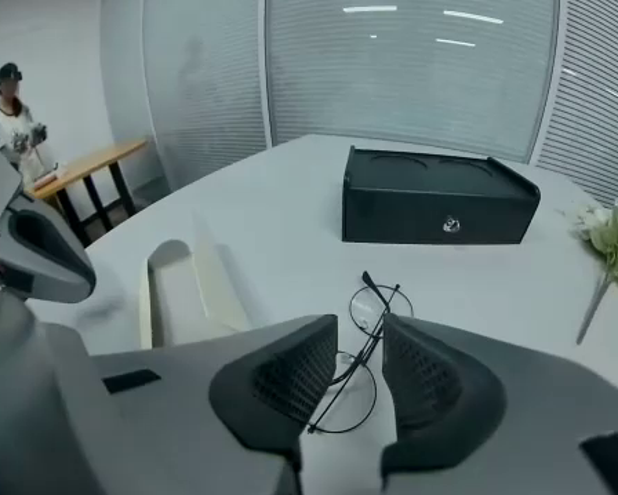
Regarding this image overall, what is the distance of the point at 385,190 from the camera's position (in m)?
0.201

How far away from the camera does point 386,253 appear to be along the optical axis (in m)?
0.234

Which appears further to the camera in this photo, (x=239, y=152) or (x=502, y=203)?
(x=239, y=152)

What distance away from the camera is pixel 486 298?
0.163 metres

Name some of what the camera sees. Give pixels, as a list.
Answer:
- glasses (369, 312)

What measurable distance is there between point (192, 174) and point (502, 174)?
170.0 centimetres

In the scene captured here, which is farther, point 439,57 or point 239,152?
point 239,152

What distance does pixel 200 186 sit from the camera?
0.433m

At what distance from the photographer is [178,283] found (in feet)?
0.741

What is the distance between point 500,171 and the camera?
0.227 metres

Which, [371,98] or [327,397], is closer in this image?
[327,397]

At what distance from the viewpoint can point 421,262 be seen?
21.4 cm

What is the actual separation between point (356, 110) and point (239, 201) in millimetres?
625

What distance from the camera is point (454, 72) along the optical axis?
1.449 feet

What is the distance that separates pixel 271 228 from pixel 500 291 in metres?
0.291

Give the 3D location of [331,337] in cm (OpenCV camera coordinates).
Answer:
(1.1, 4.8, 11.1)

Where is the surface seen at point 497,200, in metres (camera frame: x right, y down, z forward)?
(0.211, -0.047, 0.172)

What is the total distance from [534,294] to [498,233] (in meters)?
0.089
